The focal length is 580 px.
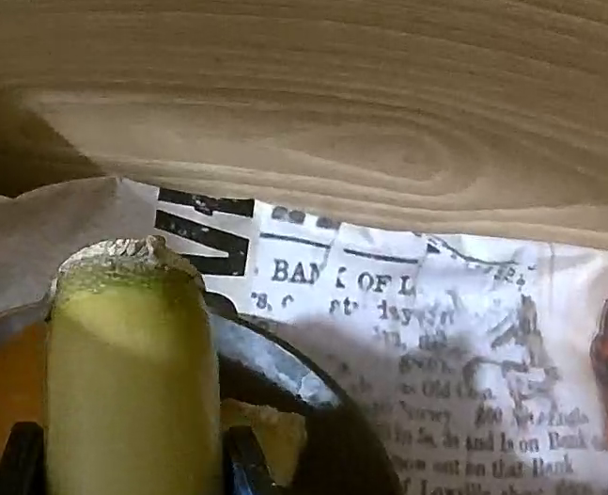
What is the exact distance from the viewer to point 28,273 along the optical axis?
22.5 centimetres

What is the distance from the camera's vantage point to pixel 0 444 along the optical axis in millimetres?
122

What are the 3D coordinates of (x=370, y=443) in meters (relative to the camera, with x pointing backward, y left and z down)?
(-0.173, -0.023, 0.059)

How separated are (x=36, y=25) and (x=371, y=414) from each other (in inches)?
7.81

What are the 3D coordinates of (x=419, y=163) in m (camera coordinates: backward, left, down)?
(-0.227, -0.047, -0.033)

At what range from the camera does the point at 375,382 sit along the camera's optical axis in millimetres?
223

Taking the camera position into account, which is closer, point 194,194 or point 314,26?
point 314,26

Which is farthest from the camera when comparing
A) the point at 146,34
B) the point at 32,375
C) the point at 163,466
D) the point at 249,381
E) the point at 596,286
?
the point at 596,286

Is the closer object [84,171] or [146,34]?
[146,34]

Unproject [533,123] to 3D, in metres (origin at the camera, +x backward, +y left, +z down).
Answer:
(-0.206, -0.089, -0.047)

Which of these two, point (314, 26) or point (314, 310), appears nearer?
point (314, 26)

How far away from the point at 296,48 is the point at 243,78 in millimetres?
24

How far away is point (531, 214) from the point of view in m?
0.234

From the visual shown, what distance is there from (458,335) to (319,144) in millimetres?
96

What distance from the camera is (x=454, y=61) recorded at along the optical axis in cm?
19.6

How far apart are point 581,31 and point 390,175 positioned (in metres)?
0.097

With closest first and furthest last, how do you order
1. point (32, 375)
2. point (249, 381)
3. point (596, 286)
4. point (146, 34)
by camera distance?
point (32, 375), point (249, 381), point (146, 34), point (596, 286)

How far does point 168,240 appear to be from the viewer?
0.796 feet

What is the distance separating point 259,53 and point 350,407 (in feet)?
0.412

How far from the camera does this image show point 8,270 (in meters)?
0.222

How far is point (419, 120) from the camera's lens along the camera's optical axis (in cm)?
21.5

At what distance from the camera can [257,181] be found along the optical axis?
0.244m

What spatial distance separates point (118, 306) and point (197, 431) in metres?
0.027
